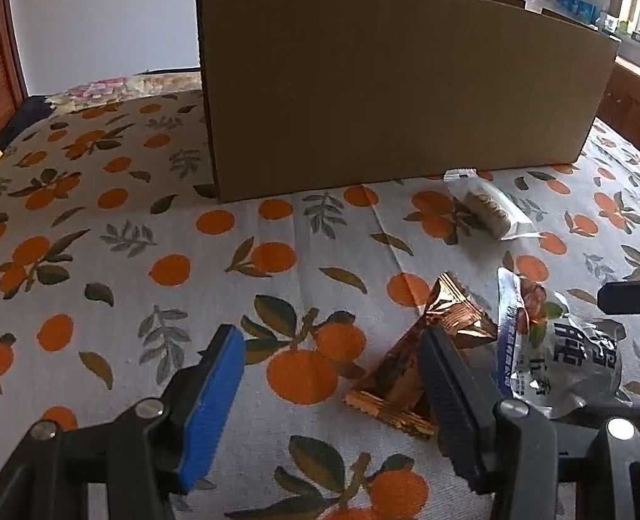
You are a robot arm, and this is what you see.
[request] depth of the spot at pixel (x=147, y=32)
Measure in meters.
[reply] 1.531 m
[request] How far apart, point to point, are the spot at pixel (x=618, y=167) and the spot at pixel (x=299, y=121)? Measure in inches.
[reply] 13.2 in
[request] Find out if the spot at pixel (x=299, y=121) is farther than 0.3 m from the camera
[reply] No
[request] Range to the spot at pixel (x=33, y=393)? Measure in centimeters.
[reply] 12.3 cm
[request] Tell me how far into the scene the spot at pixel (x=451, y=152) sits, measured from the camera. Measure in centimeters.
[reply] 23.4 cm
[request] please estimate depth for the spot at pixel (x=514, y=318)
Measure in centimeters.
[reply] 14.6 cm
